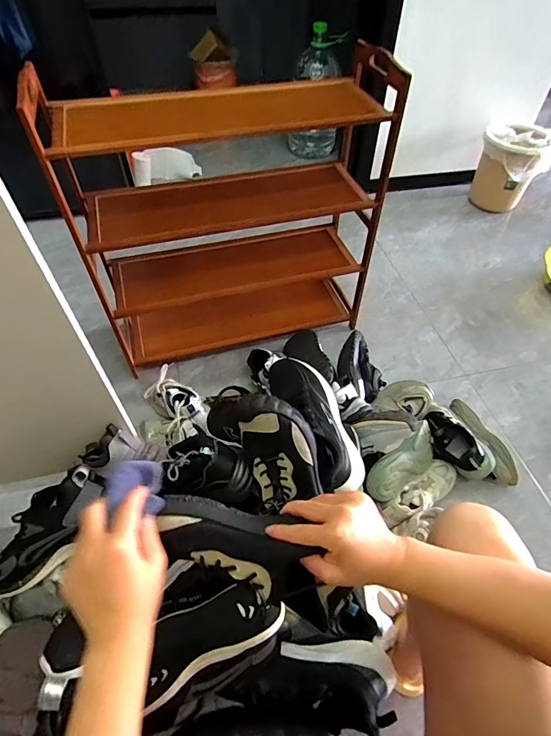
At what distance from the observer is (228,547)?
1.312 feet

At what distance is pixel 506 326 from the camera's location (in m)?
1.225

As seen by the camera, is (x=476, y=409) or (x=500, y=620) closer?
(x=500, y=620)

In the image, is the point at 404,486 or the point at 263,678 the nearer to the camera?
the point at 263,678

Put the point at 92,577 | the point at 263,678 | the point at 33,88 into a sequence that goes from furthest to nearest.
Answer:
the point at 33,88 → the point at 263,678 → the point at 92,577

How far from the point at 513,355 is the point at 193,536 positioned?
1095 millimetres

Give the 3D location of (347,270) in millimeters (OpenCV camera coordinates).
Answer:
(184, -248, 1036)

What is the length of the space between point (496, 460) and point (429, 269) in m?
0.750

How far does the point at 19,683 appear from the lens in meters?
0.608

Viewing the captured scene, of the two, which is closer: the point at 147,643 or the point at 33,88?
the point at 147,643

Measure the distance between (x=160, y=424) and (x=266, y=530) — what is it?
0.577 m

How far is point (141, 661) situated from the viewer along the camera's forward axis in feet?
1.033

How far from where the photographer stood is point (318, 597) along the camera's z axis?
0.391m

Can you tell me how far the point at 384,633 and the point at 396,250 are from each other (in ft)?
3.851

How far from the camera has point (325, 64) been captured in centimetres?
156.6

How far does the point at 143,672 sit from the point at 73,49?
2.569 metres

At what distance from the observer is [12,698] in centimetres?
59.2

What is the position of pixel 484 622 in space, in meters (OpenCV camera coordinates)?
(0.187, 0.228, 0.348)

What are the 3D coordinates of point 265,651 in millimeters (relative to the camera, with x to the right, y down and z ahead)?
(-15, 431, 595)

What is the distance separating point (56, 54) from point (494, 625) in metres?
2.658

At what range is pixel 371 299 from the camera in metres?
1.232

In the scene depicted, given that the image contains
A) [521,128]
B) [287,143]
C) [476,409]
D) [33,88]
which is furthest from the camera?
[287,143]

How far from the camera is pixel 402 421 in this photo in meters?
0.767
